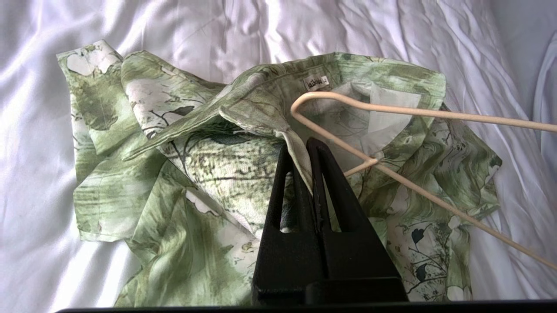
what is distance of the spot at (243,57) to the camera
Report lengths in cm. 34.8
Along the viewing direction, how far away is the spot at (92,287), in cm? 24.1
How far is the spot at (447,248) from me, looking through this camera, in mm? 327
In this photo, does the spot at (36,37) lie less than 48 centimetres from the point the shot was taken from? yep
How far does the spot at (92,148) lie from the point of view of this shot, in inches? 9.8
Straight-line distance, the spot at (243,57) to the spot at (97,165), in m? 0.205
